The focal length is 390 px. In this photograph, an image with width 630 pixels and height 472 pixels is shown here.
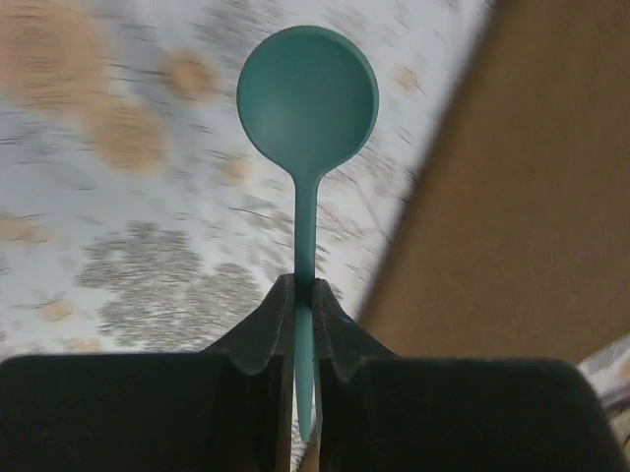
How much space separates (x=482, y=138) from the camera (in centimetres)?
22.5

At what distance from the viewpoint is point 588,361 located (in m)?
0.371

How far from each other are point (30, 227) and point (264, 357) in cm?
15.9

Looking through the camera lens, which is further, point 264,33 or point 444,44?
point 444,44

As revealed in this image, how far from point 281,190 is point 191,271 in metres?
0.065

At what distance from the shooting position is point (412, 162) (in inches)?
8.64

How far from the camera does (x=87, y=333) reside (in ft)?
0.676

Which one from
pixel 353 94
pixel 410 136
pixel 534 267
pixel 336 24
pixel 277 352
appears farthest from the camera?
pixel 534 267

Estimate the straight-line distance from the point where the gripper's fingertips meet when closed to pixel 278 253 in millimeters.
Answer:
72

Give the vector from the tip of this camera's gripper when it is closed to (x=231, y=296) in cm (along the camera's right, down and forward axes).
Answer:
(-4.2, 1.5, 7.3)

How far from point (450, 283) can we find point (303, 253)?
17.2cm

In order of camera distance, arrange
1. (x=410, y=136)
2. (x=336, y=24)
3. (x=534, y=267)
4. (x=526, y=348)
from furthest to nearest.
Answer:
(x=526, y=348), (x=534, y=267), (x=410, y=136), (x=336, y=24)

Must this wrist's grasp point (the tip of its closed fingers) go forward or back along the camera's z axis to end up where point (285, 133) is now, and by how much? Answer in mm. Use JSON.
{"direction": "back", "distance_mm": 36}

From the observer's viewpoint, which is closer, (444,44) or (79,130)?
(79,130)

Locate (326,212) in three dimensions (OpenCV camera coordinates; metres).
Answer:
(0.011, -0.015, 0.217)

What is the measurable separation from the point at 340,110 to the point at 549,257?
253 mm

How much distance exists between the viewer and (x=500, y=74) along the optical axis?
0.693 feet

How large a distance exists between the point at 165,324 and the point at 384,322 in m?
0.142

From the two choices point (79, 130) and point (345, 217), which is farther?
point (345, 217)

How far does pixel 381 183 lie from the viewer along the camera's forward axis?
0.219 m

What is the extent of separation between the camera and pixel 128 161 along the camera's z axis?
0.576ft

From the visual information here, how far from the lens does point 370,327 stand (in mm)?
265

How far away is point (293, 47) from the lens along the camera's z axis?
10.4 cm

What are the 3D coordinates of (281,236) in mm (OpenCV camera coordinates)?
(-15, -2, 215)

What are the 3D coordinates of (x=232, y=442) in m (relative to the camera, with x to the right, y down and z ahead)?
(-0.010, 0.026, 0.050)

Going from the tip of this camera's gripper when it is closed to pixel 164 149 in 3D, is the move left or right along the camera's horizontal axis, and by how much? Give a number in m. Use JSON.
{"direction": "left", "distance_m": 0.065}

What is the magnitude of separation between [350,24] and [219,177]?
0.095 metres
